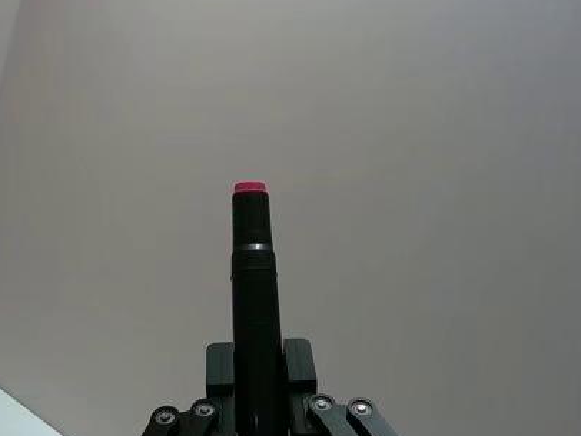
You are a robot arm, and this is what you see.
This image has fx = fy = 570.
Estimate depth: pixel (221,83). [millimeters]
I'd say 561 millimeters.
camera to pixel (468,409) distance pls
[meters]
The camera is 0.40 meters from pixel (468,409).
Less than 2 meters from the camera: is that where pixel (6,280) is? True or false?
true
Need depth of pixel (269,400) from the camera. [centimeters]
Depth: 15 centimeters.
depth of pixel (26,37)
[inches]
Pixel (26,37) sits about 30 inches away.
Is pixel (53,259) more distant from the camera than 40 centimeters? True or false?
true
